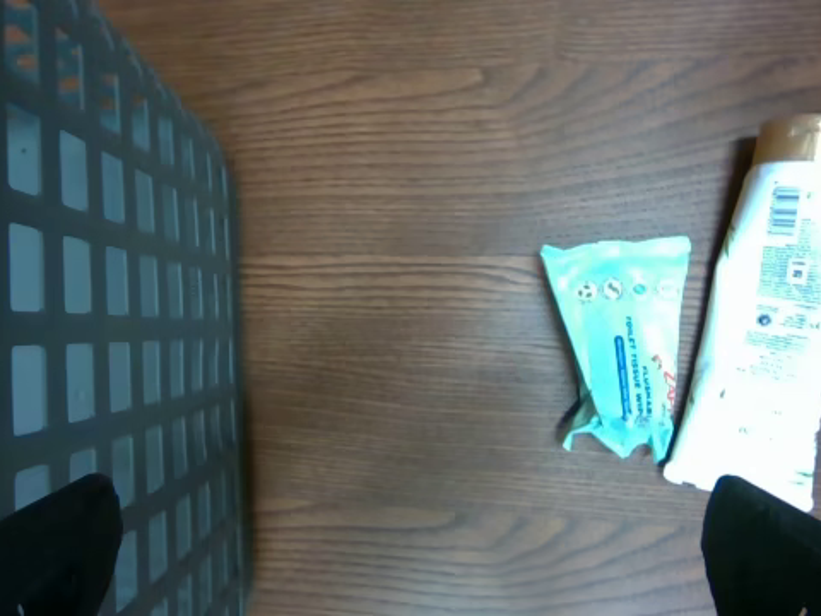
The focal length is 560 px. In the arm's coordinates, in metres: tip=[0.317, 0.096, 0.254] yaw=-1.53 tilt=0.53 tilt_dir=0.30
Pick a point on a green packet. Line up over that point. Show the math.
Green packet: at (614, 279)
Spot straight below the gripper: (461, 388)
Gap right in the picture ≈ 0.090 m
Gap up in the picture ≈ 0.066 m
Picture right, in the arm's axes = (cos(yaw), sin(yaw)) = (cos(-1.53), sin(-1.53)) = (0.041, -0.999)
Picture up, in the arm's axes = (-sin(yaw), cos(yaw)) = (0.999, 0.041)
Move = gap right × picture right + gap up × picture up = 0.090 × (0.041, -0.999) + 0.066 × (0.999, 0.041) = (0.070, -0.087) m
Target = tip + move = (0.317, 0.096) + (0.070, -0.087) = (0.387, 0.009) m
Length of the move = √(0.070² + (-0.087)²) = 0.112 m
Lined up before moving (within 0.02 m)? 0.112 ≥ 0.02, so no
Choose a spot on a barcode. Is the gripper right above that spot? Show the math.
Barcode: at (785, 195)
Spot straight below the gripper: (461, 388)
Gap right in the picture ≈ 0.174 m
Gap up in the picture ≈ 0.108 m
Picture right, in the arm's axes = (cos(yaw), sin(yaw)) = (cos(-1.53), sin(-1.53)) = (0.041, -0.999)
Picture up, in the arm's axes = (-sin(yaw), cos(yaw)) = (0.999, 0.041)
Move = gap right × picture right + gap up × picture up = 0.174 × (0.041, -0.999) + 0.108 × (0.999, 0.041) = (0.115, -0.169) m
Target = tip + move = (0.317, 0.096) + (0.115, -0.169) = (0.432, -0.073) m
Length of the move = √(0.115² + (-0.169)²) = 0.204 m
Lined up (within 0.02 m)? 0.204 ≥ 0.02, so no
